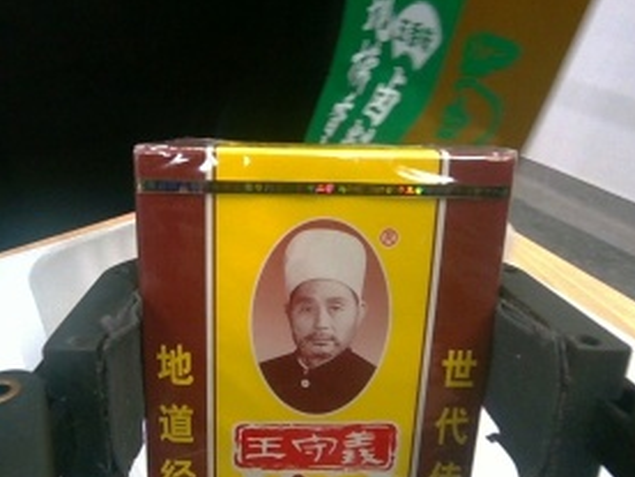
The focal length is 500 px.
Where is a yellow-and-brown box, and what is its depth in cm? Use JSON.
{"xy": [320, 247], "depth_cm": 8.1}
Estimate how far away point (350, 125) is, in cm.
24.0
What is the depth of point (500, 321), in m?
0.082
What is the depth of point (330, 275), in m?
0.082
